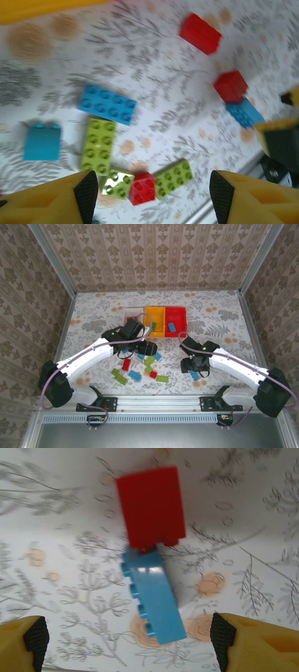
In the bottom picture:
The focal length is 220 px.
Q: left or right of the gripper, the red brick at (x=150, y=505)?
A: The red brick at (x=150, y=505)? right.
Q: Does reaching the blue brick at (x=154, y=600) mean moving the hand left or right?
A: Confirmed: right.
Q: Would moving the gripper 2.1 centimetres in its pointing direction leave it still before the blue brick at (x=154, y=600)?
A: yes
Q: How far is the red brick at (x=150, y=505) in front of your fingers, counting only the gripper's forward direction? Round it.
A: 4 centimetres along the approach axis.
